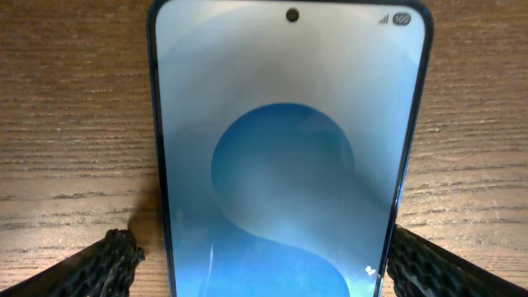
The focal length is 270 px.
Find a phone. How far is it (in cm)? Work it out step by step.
Pixel: (286, 77)
Edge pixels: (157, 148), (408, 148)
Size in the image = 408 - 157 = 251 px
True size ≈ 7.9 cm
Depth = focal length · true size / size in the image = 270 · 7.9 / 251 = 8.5 cm
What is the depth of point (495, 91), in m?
0.09
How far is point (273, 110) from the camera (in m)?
0.08
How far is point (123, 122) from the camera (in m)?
0.09
